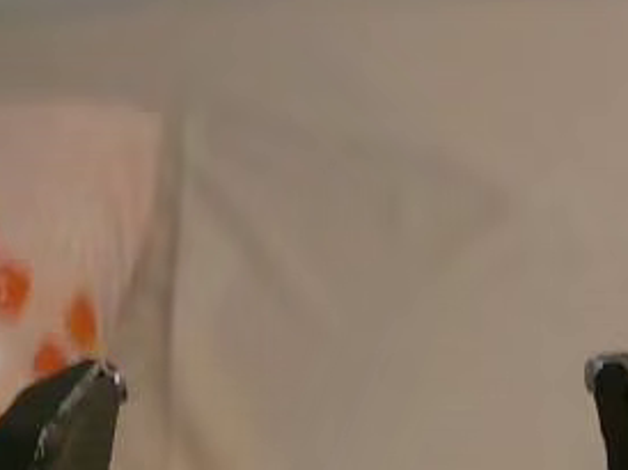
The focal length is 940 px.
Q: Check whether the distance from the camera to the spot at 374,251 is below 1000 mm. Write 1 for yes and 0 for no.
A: 1
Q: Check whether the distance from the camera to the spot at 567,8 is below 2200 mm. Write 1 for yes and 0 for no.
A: 1
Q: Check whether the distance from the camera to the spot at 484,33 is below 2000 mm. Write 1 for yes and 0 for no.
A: 1
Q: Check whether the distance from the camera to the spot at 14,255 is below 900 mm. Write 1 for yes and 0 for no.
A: 1
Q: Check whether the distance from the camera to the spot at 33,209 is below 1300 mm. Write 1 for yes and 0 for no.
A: 1
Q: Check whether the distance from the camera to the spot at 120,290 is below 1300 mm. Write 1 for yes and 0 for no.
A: 1
